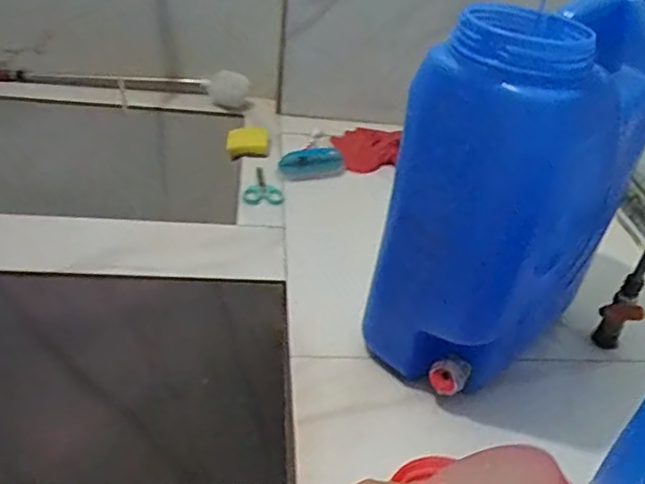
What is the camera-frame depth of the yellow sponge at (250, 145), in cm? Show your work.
Opposite edges: (225, 143), (269, 143)
Physical size across the line of sight ≈ 8.4 cm
Apparent size = 269 - 225 = 44 px
Focal length ≈ 600 px
Depth = focal length * physical size / apparent size = 600 * 8.4 / 44 = 114.5 cm
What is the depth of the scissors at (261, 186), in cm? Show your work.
Opposite edges: (242, 195), (283, 195)
Physical size across the line of sight ≈ 7.2 cm
Apparent size = 283 - 242 = 41 px
Depth = focal length * physical size / apparent size = 600 * 7.2 / 41 = 105.4 cm
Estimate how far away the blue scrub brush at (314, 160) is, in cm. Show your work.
Opposite edges: (277, 165), (342, 158)
Physical size across the line of sight ≈ 11.6 cm
Apparent size = sqrt((342 - 277)^2 + (165 - 158)^2) = 65 px
Depth = focal length * physical size / apparent size = 600 * 11.6 / 65 = 107.1 cm
